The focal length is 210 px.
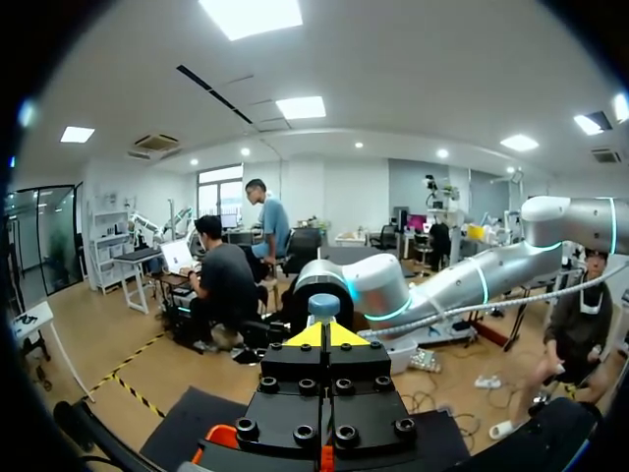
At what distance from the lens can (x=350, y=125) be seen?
302.8 centimetres

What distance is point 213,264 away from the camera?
4.222 feet

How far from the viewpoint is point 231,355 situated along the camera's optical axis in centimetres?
152.7

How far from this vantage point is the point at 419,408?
3.169 feet

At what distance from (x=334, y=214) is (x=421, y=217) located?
213.5 cm

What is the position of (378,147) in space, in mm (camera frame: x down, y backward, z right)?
(-2062, -3942, 1135)

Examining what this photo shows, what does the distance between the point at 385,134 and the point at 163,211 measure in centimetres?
525.6

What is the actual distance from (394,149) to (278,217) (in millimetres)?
3235

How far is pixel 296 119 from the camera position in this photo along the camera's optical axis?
2.775m

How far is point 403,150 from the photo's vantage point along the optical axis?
155.27 inches

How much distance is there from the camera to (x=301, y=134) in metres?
3.202

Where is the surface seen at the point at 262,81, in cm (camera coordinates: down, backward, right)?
(-175.2, -162.9, -65.7)

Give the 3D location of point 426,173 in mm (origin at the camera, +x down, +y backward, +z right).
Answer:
(-1852, -4656, 2580)

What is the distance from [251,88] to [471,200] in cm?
557.6

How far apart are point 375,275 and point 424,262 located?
4009 mm

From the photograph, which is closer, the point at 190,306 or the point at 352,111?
the point at 190,306

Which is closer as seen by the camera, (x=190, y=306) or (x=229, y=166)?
(x=190, y=306)

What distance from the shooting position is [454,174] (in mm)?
4573

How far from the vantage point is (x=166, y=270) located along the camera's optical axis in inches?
56.15

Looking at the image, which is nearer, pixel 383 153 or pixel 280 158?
pixel 383 153

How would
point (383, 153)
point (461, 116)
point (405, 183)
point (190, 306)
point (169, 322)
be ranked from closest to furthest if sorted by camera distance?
point (190, 306), point (169, 322), point (461, 116), point (383, 153), point (405, 183)

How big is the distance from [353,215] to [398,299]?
4674 millimetres

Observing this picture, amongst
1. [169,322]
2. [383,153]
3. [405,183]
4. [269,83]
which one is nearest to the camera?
[269,83]
